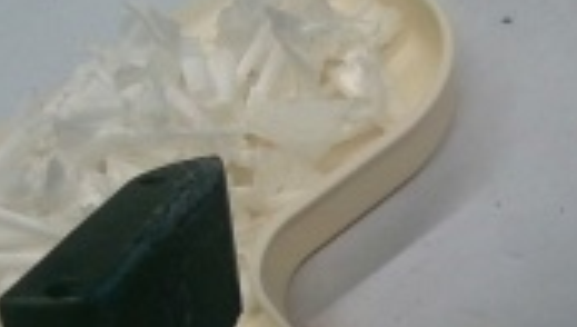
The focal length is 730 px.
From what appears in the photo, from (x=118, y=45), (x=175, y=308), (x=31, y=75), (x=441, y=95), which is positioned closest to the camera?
(x=175, y=308)

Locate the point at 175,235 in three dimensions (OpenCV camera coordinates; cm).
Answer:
(-1.3, 0.9, 9.3)

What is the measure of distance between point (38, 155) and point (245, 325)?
0.189ft

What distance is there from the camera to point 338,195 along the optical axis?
15.9cm

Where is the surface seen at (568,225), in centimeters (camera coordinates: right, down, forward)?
(6.1, 1.3, 15.1)

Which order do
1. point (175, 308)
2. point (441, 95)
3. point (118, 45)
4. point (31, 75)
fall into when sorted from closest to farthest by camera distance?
point (175, 308)
point (441, 95)
point (118, 45)
point (31, 75)

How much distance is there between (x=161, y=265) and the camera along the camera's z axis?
0.289 ft

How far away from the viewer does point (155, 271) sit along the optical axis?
87 millimetres

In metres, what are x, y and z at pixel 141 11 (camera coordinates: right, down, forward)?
(-0.032, -0.035, 0.185)

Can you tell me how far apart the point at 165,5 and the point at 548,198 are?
13.9 cm

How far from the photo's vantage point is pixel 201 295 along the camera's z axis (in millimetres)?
98

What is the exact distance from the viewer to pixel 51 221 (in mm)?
163

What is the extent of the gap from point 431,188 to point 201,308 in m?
0.085

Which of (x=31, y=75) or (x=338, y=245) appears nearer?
(x=338, y=245)

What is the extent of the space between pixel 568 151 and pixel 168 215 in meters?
0.105

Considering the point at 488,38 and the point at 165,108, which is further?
the point at 488,38

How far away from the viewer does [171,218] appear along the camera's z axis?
0.305 feet

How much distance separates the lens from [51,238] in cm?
16.2

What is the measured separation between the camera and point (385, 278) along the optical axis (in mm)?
159

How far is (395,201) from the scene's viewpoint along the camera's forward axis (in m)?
0.170

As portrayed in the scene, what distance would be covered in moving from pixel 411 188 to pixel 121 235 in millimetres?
94

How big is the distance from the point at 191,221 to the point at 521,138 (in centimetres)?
10.0
